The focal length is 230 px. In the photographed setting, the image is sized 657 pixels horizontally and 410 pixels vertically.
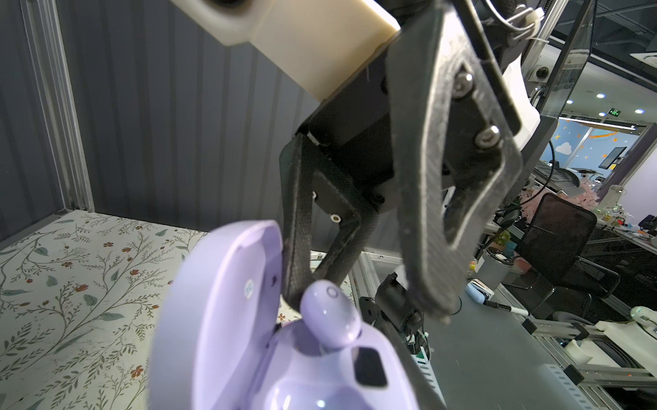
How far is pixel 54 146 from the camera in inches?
20.74

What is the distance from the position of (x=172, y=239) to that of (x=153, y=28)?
0.43 meters

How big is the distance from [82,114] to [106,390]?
553 millimetres

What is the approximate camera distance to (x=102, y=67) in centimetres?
49.7

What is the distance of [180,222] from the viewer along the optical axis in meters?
0.67

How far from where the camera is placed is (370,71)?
0.282 feet

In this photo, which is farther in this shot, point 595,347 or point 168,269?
point 595,347

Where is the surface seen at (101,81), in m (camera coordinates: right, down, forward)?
(-0.502, -0.254, 0.508)

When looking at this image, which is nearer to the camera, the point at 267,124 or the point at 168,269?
the point at 168,269

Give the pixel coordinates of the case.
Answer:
(320, 361)

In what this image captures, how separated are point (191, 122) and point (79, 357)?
1.496 ft

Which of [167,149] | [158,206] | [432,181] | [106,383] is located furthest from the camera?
[158,206]

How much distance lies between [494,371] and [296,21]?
2.255 feet

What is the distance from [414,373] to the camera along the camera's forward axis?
0.07 meters

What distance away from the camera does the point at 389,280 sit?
0.43m

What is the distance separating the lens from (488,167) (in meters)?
0.08

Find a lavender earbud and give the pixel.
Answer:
(330, 312)

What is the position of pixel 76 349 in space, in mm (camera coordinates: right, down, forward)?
(-371, 199, 337)

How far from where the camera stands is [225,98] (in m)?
0.54
